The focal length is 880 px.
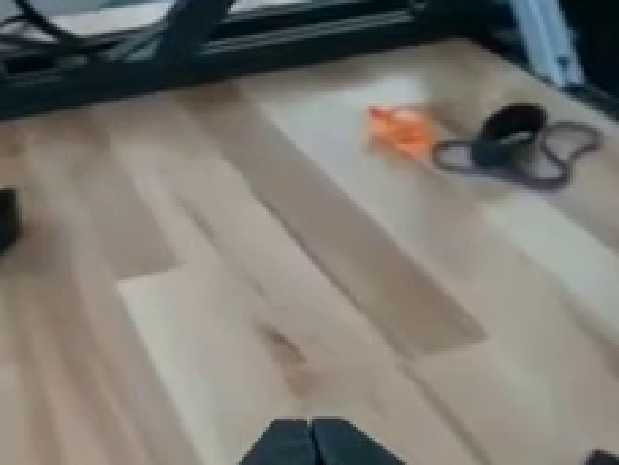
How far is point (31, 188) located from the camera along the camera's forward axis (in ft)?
1.551

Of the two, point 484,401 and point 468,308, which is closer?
point 484,401

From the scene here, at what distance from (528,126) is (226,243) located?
193 mm

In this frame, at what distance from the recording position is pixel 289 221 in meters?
0.443

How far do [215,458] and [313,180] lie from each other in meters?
0.208

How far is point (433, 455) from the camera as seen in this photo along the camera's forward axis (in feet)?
1.010

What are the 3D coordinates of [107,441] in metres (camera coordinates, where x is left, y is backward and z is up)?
(0.074, -0.311, -0.076)

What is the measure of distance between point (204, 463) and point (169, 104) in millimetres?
313

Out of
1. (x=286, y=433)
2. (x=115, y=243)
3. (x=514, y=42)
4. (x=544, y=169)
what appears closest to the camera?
(x=286, y=433)

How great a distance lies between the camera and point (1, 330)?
365 millimetres

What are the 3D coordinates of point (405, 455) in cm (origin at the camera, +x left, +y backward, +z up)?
(-3.3, -30.8, -7.8)

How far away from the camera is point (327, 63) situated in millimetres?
623

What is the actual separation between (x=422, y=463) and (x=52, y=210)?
245mm

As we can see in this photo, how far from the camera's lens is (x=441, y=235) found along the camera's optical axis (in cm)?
43.4

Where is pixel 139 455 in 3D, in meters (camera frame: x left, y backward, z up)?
(0.061, -0.304, -0.079)

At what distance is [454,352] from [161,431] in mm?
122

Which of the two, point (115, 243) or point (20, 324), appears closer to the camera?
point (20, 324)

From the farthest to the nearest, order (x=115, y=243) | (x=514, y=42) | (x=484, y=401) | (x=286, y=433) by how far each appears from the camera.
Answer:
(x=514, y=42) → (x=115, y=243) → (x=484, y=401) → (x=286, y=433)

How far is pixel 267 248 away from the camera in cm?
42.3

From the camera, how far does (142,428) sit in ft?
1.039

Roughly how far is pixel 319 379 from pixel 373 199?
145 mm

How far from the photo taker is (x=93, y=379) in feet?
1.111
